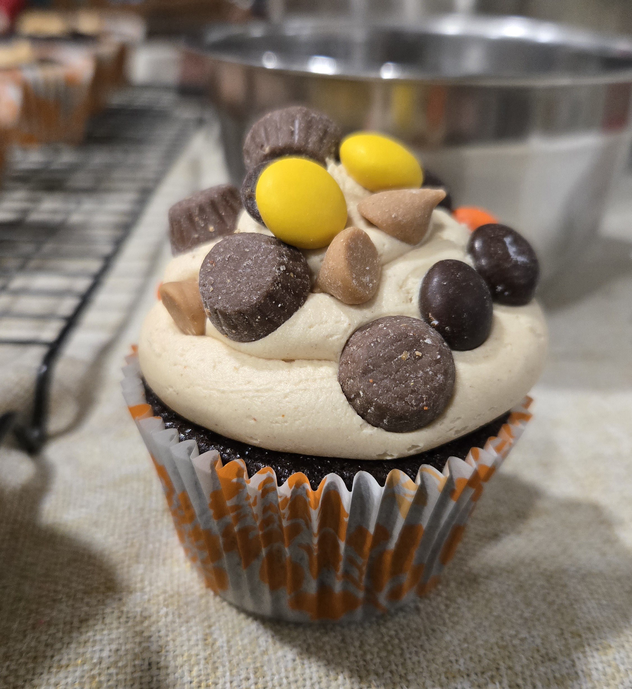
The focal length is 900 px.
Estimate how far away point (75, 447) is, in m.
0.206
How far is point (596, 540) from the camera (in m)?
0.186
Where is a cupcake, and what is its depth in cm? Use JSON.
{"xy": [330, 371], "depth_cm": 14.6}
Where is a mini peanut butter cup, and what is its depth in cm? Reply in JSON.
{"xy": [292, 136], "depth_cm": 15.5}
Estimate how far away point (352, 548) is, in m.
0.155
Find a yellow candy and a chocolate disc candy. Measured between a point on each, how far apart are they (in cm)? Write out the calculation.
Yellow candy: pixel (300, 202), depth: about 14.2 cm
Chocolate disc candy: pixel (397, 373), depth: about 14.1 cm
Difference across the image: about 3.1 cm
Depth difference = 14.2 - 14.1 = 0.1 cm
Straight-line distance = sqrt(difference across the image^2 + depth difference^2) = sqrt(3.1^2 + 0.1^2) = 3.1 cm
